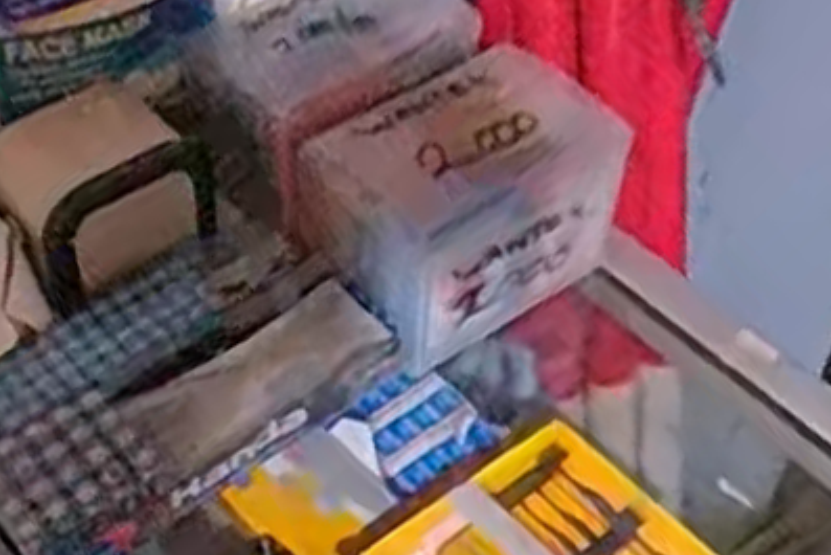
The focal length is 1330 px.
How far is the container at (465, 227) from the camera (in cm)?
62.0
